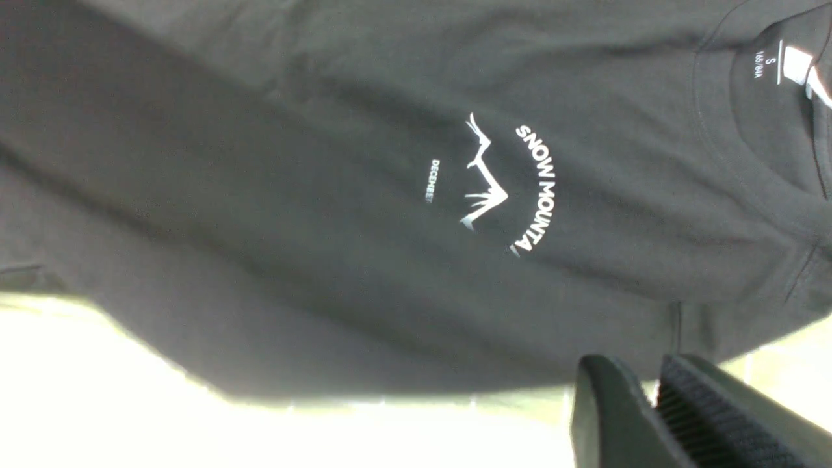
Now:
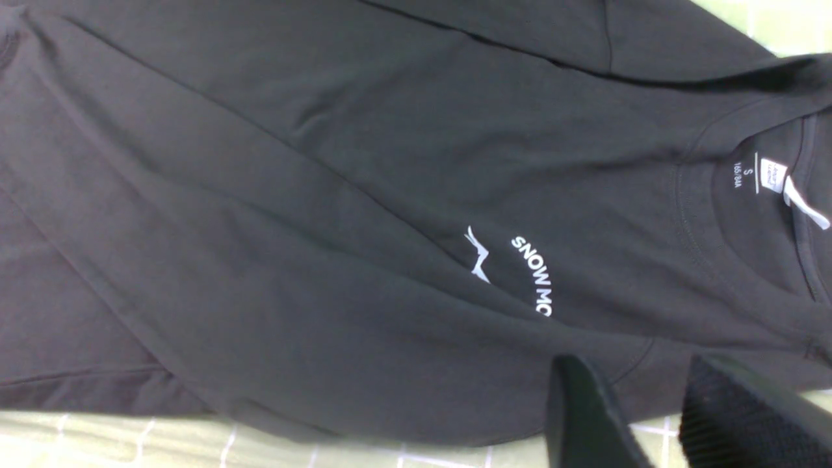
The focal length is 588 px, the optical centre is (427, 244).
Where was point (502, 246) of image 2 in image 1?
[506, 135]
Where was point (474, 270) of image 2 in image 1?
[474, 162]
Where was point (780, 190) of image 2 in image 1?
[802, 81]
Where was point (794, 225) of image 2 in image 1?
[814, 120]
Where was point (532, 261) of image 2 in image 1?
[536, 152]
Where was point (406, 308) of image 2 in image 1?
[402, 198]
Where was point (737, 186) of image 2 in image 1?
[757, 76]
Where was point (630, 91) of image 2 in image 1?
out of view
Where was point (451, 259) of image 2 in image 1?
[449, 150]
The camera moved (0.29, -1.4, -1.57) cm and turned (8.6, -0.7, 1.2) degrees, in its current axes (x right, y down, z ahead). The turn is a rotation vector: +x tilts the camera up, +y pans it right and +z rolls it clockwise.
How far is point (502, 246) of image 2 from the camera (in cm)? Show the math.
Same point in image 1: (506, 135)
Lens distortion: small
Corrected for the turn = (506, 135) rotated by (-8.6, 0.7, -1.2) degrees = (511, 223)
Shift in y = 223 - 246 = -23 px
Pixels from centre = 223 - 244 = -21 px
Depth = (focal length * move down - pixels from centre * move ahead) / shift = (588 * (-1.4) - (-21) * (-1.57)) / (-23) = (-823.2 - 32.97) / (-23) = -856.17 / (-23) = 37.2 cm
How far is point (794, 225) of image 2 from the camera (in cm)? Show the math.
Same point in image 1: (814, 120)
Lens distortion: small
Corrected for the turn = (814, 120) rotated by (-8.6, 0.7, -1.2) degrees = (814, 201)
Shift in y = 201 - 225 = -24 px
Pixels from centre = 201 - 244 = -43 px
Depth = (focal length * move down - pixels from centre * move ahead) / shift = (588 * (-1.4) - (-43) * (-1.57)) / (-24) = (-823.2 - 67.51) / (-24) = -890.71 / (-24) = 37.1 cm
